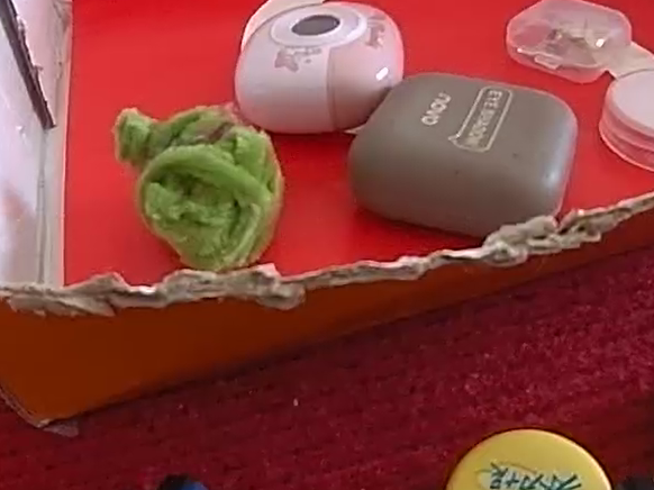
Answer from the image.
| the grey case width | 4.8 cm. |
